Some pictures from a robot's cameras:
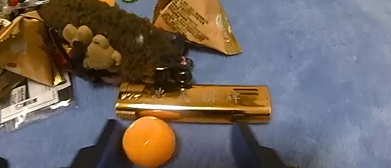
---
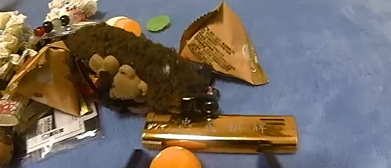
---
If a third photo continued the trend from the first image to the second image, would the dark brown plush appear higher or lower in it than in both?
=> lower
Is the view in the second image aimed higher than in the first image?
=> yes
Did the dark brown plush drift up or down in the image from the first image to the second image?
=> down
